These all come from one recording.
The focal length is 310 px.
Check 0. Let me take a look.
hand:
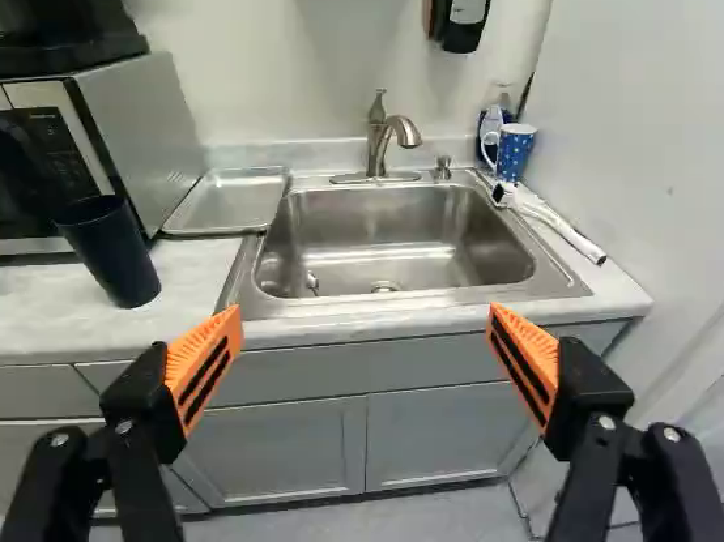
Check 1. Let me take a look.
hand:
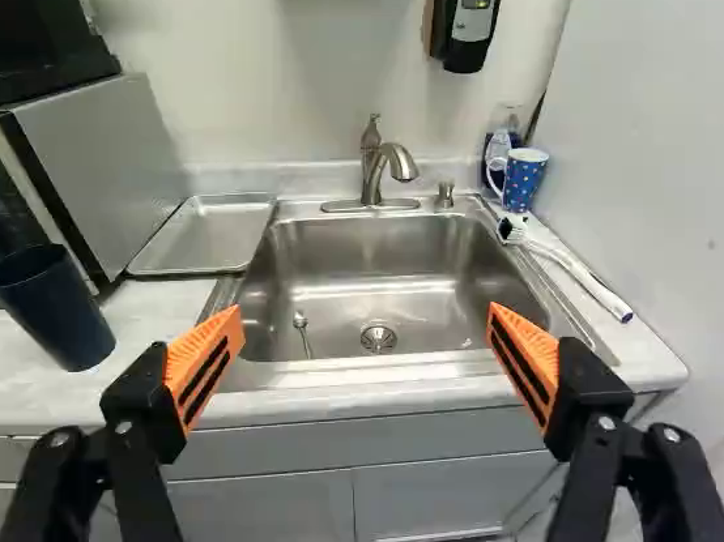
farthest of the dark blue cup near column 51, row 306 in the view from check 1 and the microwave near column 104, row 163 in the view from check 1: The microwave.
